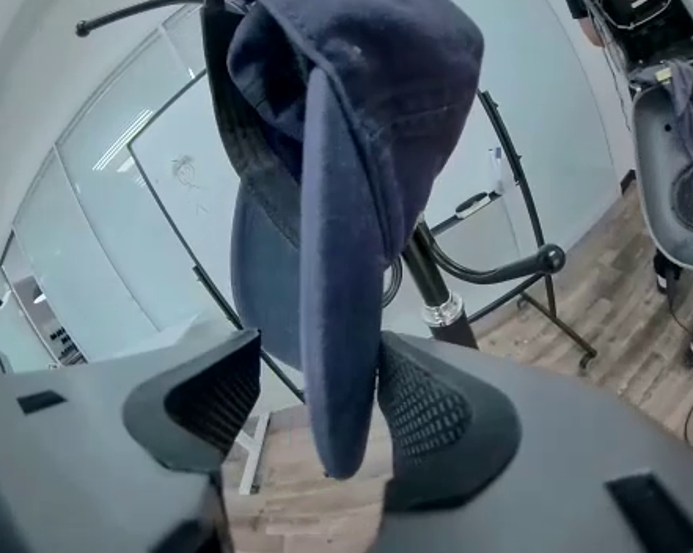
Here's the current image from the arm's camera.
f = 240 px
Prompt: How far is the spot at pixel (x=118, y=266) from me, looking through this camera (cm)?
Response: Estimated at 109.2 centimeters.

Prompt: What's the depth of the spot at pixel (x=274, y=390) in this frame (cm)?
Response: Approximately 149.3 centimeters.

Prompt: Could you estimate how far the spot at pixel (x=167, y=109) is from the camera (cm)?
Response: It's roughly 54.5 centimeters from the lens.

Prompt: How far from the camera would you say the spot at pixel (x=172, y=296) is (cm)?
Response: About 116.8 centimeters.

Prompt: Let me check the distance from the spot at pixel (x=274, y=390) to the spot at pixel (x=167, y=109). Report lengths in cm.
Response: The distance is about 162.4 centimeters.

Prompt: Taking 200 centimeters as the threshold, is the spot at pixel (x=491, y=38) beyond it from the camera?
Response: No.

